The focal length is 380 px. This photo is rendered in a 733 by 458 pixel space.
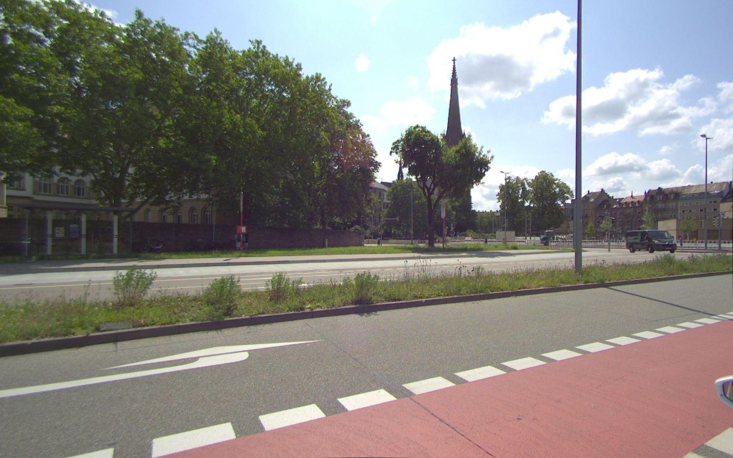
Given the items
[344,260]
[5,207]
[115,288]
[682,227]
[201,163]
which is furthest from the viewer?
[682,227]

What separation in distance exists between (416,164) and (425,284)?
26606mm

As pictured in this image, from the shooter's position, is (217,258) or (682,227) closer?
(217,258)

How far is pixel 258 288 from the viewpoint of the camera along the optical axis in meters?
8.07

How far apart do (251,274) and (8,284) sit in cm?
684

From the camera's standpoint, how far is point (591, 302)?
7920 mm

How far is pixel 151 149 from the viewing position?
26.8 metres

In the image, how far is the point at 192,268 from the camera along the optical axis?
16001mm

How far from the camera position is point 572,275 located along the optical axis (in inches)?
438

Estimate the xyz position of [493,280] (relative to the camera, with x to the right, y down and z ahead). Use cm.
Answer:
(312, 117, 942)

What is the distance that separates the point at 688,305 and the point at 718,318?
3.71 feet

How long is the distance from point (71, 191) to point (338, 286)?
6617cm

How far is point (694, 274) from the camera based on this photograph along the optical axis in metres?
13.0

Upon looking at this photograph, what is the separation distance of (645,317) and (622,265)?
841 cm

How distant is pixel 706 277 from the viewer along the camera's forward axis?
12433 millimetres

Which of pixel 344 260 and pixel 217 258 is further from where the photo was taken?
pixel 344 260

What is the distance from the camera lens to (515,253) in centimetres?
2660

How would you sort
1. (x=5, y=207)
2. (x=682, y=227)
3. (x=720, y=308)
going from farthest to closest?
1. (x=682, y=227)
2. (x=5, y=207)
3. (x=720, y=308)

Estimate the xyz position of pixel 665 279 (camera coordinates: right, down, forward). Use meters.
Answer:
(9.31, 1.44, 11.82)

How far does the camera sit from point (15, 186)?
4746 centimetres

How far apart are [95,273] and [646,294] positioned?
57.8 ft

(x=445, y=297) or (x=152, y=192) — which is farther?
(x=152, y=192)

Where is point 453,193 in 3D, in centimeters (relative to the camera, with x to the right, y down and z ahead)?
(783, -343, 3494)
